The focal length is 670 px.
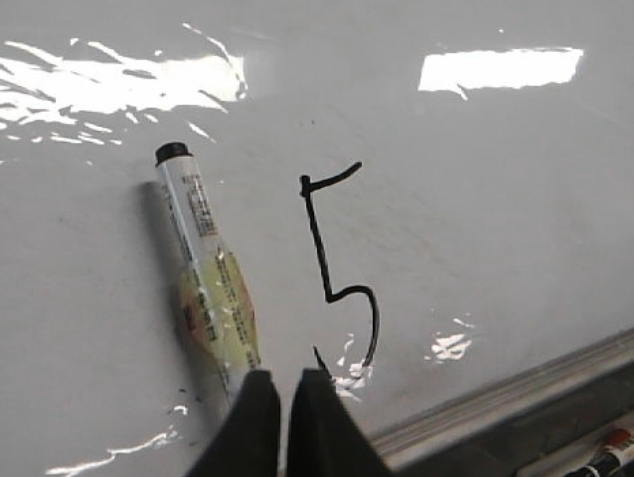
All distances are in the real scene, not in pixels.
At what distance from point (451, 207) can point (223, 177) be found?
0.136 metres

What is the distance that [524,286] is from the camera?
0.385m

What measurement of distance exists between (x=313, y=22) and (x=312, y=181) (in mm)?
90

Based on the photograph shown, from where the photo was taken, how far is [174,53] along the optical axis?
0.299 m

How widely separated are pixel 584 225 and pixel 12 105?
0.337 meters

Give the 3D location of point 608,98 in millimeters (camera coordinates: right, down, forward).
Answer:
(205, -98, 483)

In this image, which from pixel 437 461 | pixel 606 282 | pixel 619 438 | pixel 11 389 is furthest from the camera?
pixel 619 438

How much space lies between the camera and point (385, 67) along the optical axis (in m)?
0.371

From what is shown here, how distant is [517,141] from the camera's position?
1.368 ft

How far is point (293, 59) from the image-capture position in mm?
336

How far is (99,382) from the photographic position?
24.4 cm

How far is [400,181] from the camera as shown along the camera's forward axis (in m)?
0.355

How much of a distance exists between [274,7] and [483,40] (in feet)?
0.503

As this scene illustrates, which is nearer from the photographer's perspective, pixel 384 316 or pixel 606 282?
pixel 384 316

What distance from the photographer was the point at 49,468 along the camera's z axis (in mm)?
229

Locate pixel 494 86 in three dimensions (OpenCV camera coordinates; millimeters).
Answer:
(109, -94, 419)

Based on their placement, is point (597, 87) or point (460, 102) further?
point (597, 87)

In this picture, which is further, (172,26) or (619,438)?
(619,438)

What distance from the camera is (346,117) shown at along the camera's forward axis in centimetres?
34.6

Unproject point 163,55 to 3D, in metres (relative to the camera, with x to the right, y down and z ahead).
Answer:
(-0.068, -0.081, 0.295)

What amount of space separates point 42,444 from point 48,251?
0.068m

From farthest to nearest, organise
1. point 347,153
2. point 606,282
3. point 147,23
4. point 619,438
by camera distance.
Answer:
1. point 619,438
2. point 606,282
3. point 347,153
4. point 147,23

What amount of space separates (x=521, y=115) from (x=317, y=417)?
0.370 m
